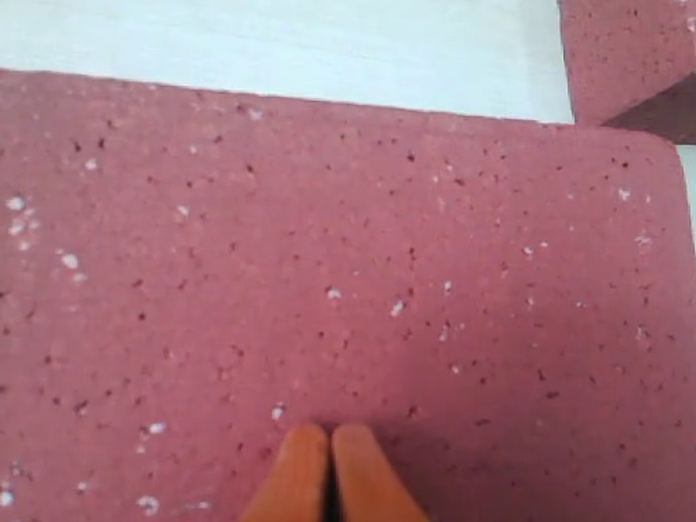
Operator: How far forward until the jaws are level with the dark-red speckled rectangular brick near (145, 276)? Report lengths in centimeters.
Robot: 0.9 centimeters
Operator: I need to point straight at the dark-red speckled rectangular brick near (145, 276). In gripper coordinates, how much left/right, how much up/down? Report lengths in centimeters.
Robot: left by 3.2 centimeters, up by 3.5 centimeters
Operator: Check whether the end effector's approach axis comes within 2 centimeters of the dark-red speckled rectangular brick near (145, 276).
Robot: no
